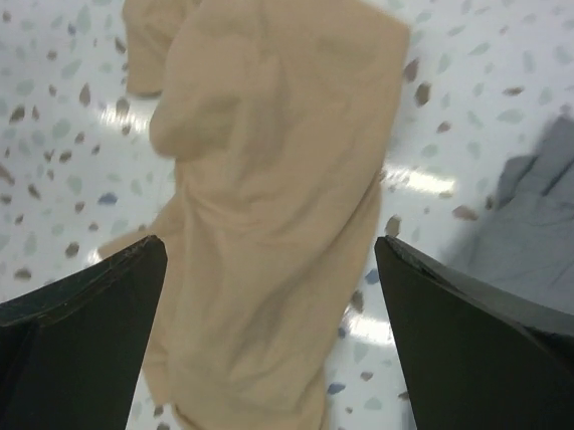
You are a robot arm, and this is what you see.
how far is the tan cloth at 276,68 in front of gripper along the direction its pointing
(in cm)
Around 18.3 centimeters forward.
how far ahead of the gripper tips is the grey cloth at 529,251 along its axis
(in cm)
The grey cloth at 529,251 is 7.7 centimeters ahead.
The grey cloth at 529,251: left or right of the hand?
Going by the photo, right.
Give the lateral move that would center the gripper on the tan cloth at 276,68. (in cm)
Best guess: 0.5 centimeters to the right.
